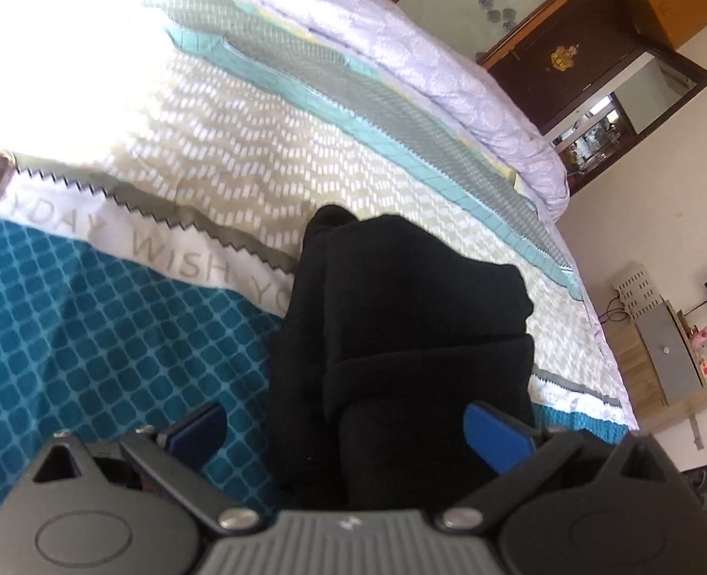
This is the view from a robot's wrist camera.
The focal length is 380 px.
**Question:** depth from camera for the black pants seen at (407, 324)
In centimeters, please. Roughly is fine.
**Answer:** About 19 centimeters.

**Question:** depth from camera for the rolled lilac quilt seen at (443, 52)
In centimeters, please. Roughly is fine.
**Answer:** About 97 centimeters.

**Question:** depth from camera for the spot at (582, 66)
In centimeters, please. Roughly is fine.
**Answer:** About 207 centimeters.

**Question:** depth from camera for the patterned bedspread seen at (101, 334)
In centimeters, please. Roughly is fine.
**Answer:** About 15 centimeters.

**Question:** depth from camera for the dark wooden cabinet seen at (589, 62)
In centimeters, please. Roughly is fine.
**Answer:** About 204 centimeters.

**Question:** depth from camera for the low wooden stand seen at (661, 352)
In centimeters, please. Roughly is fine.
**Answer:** About 104 centimeters.

